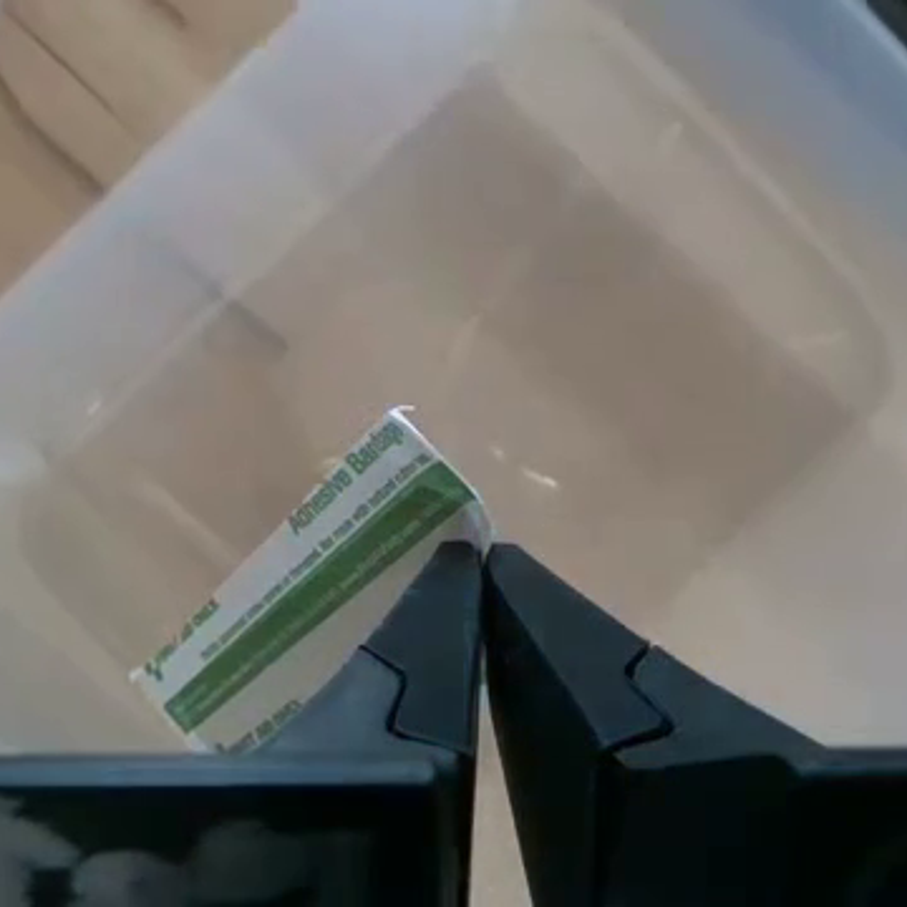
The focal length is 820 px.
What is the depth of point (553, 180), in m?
0.18
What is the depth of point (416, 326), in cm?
18.2
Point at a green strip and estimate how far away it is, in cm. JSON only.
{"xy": [432, 495], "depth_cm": 11.8}
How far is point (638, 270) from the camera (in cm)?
17.9
